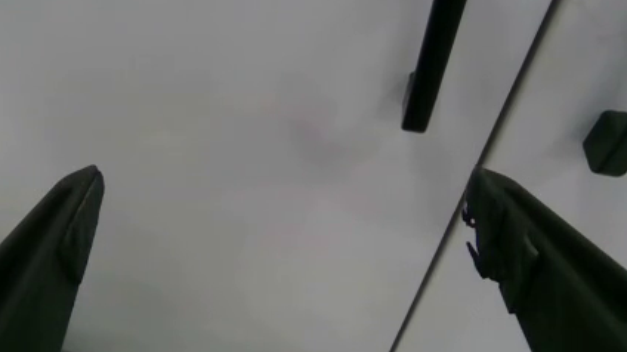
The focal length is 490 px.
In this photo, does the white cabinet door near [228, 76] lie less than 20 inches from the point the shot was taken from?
yep

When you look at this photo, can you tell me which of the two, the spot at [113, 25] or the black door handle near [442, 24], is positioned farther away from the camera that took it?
The farther one is the spot at [113, 25].

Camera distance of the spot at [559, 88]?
About 8.7 inches.

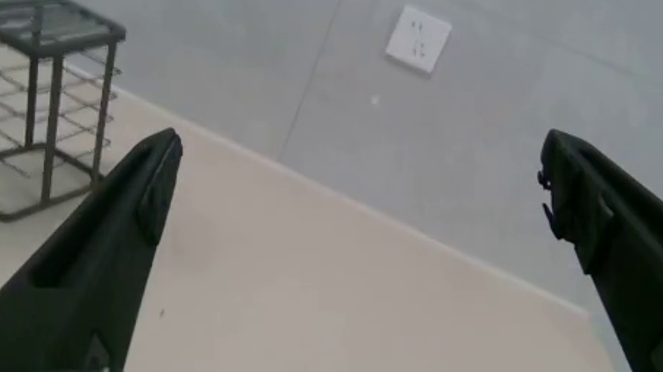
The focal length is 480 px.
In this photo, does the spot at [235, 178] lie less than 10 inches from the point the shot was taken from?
nope

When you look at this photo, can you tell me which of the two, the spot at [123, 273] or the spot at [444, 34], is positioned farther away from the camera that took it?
The farther one is the spot at [444, 34].

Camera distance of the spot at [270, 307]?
About 19.9 inches.

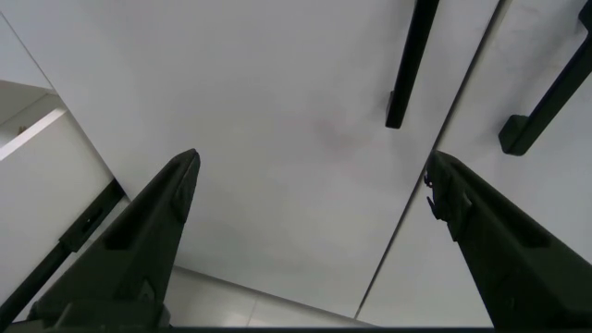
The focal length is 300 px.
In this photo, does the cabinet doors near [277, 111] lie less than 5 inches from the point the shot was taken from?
nope

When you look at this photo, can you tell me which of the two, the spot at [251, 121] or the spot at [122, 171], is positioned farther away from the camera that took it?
The farther one is the spot at [122, 171].

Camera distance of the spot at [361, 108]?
About 9.3 inches.

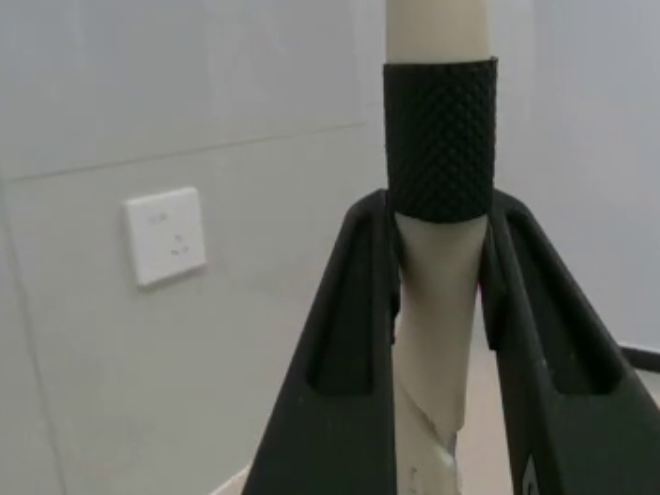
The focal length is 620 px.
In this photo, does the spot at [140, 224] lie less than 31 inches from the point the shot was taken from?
yep

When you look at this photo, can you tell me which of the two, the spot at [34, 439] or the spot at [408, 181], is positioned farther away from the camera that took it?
The farther one is the spot at [34, 439].

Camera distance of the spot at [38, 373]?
About 19.1 inches.

